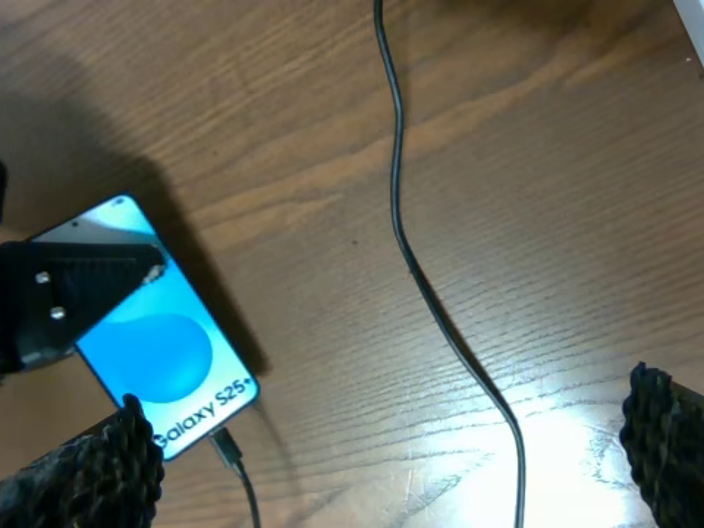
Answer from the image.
Which one is more distant from the lens: pixel column 404, row 348 or pixel column 137, row 445?
[A] pixel column 137, row 445 [B] pixel column 404, row 348
=> B
How far would I have to move to get from pixel column 698, row 169 to pixel column 30, row 323 in a straight line?
[A] 36 centimetres [B] 72 centimetres [C] 18 centimetres [D] 147 centimetres
=> A
Which one is deeper in the image, pixel column 613, row 483 or pixel column 698, row 169?
[A] pixel column 613, row 483 [B] pixel column 698, row 169
=> A
